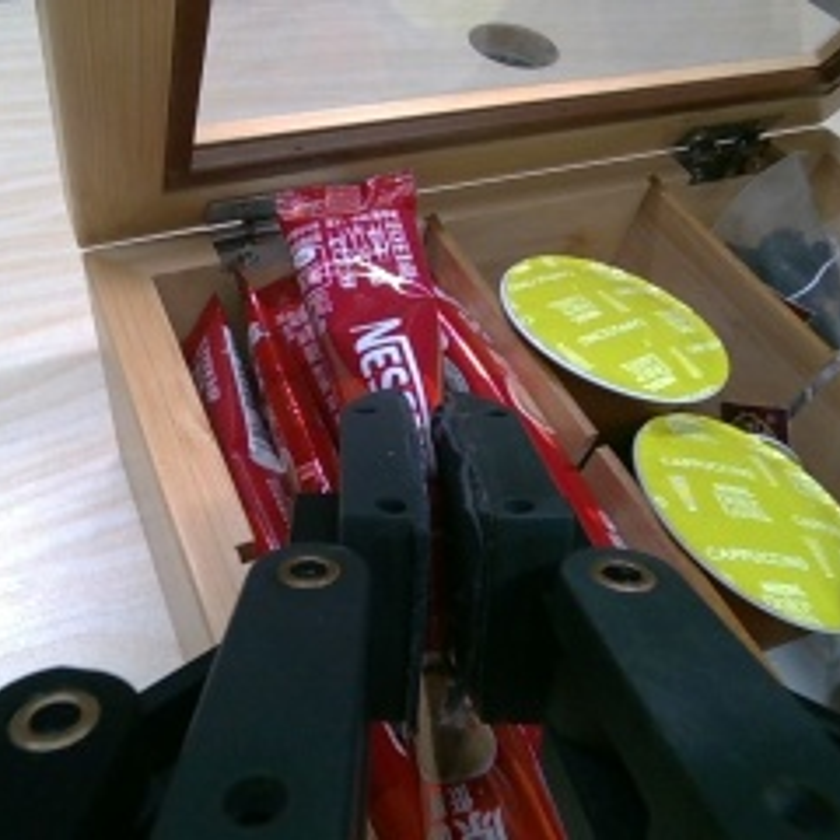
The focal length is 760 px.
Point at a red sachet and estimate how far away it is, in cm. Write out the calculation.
Location: (348, 222)
Edge pixels: (312, 317), (432, 295)
Apparent size = sqrt((432 - 312)**2 + (317 - 295)**2) = 122 px
True size ~ 1.9 cm
Depth = focal length * true size / apparent size = 760 * 1.9 / 122 = 11.8 cm
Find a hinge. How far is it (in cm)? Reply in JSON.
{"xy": [722, 148], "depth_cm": 21.9}
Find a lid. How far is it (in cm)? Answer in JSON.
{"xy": [379, 82], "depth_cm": 36.9}
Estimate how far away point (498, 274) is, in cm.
20.1
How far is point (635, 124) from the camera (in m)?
0.197
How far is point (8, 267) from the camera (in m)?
0.259
